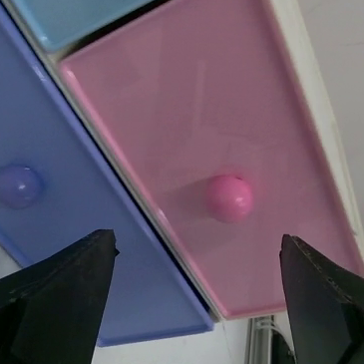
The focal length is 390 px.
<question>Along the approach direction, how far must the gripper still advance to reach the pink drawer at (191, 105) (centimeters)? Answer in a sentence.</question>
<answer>Depth-wise, along the approach, the pink drawer at (191, 105) lies in front of the fingers by 3.5 cm.</answer>
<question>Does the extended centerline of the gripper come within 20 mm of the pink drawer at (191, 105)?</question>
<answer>No.</answer>
